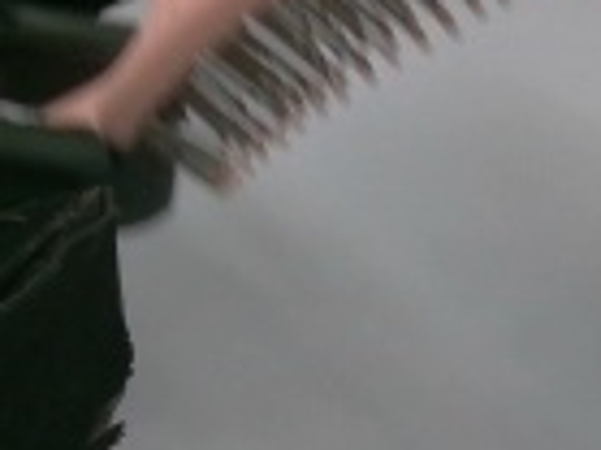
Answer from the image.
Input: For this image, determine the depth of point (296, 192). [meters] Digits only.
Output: 0.39
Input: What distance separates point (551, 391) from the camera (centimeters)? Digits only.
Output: 30
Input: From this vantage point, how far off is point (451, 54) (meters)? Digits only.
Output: 0.44
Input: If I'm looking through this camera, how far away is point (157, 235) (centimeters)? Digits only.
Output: 39
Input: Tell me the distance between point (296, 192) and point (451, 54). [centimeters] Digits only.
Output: 11
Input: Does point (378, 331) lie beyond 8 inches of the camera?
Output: yes
